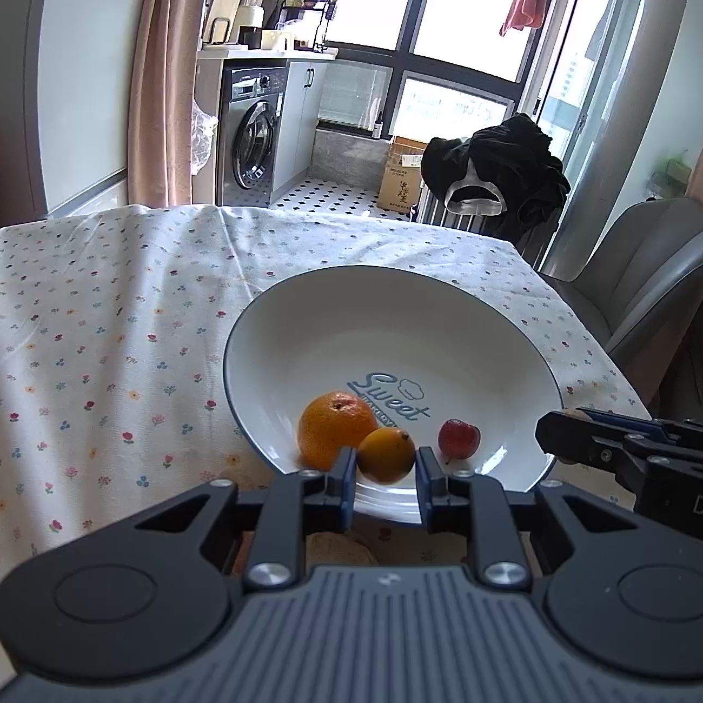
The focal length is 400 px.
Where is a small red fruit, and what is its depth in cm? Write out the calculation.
Pixel: (459, 438)
Endpoints: (451, 458), (465, 422)
Apparent size = √((465 - 451)² + (458 - 422)²) = 39 px
Real size ≈ 2.2 cm
Depth = focal length · real size / apparent size = 400 · 2.2 / 39 = 22.6 cm
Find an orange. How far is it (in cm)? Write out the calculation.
Pixel: (336, 420)
Endpoints: (300, 452), (363, 400)
Apparent size = √((363 - 300)² + (452 - 400)²) = 82 px
Real size ≈ 4.1 cm
Depth = focal length · real size / apparent size = 400 · 4.1 / 82 = 20.0 cm
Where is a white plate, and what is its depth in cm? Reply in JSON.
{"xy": [384, 335], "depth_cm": 29.4}
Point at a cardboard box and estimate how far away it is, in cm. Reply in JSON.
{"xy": [402, 181], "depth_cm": 224.1}
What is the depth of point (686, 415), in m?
0.982
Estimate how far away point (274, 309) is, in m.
0.252
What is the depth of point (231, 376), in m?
0.199
